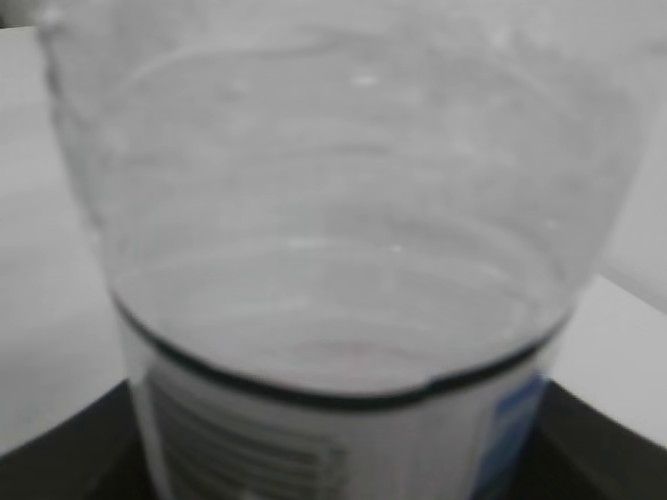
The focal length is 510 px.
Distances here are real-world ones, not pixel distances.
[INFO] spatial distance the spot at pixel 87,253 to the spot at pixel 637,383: 0.384 metres
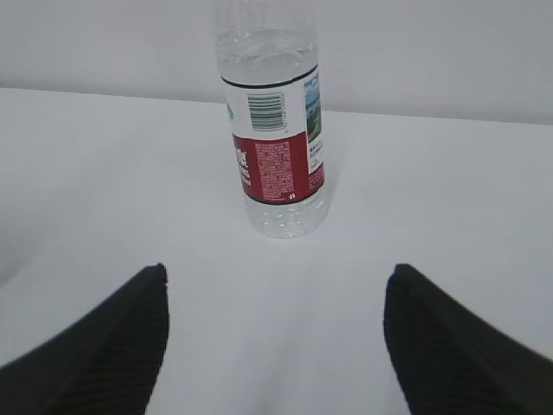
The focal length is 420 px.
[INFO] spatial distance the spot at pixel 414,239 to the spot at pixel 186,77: 0.374 metres
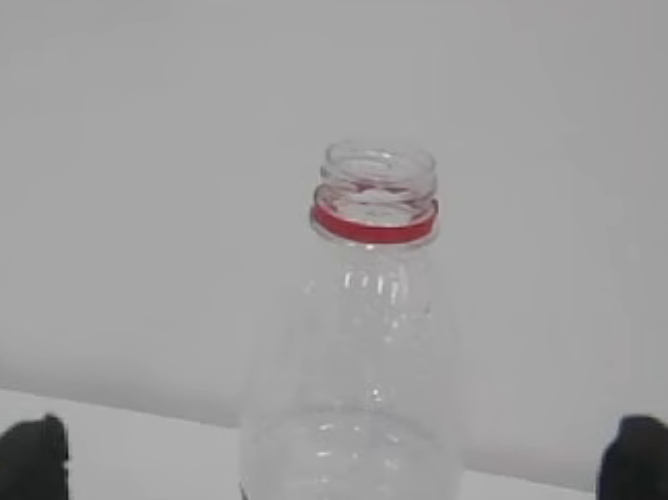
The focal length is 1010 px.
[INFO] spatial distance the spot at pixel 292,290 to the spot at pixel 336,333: 0.230 metres
